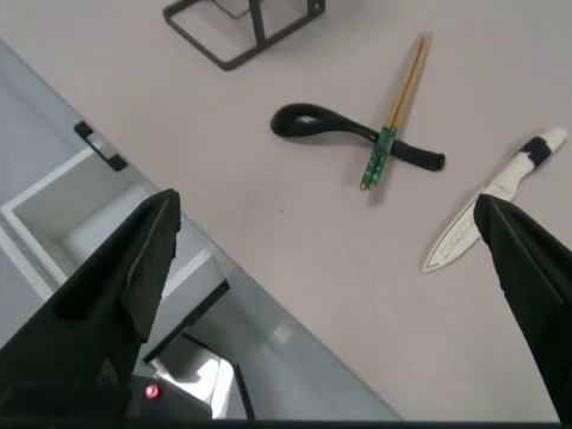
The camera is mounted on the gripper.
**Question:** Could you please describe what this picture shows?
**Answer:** The picture shows a pale surface holding a spoon, a pair of chopsticks, a knife-shaped utensil and part of a dark metal frame, with an open white drawer below and dark gripper fingers at the edges.

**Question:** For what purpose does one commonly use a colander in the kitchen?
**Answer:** A colander is commonly used to drain water from foods such as pasta or washed vegetables.

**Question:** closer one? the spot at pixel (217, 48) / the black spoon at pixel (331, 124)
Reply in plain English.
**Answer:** The closer one is the black spoon at pixel (331, 124).

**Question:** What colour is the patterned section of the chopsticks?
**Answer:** The patterned section of the chopsticks is green.

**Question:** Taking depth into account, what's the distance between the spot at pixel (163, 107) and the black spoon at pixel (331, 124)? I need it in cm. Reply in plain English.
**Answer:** The distance is about 17.4 centimetres.

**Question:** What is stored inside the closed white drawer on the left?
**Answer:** The drawer is open, not closed.

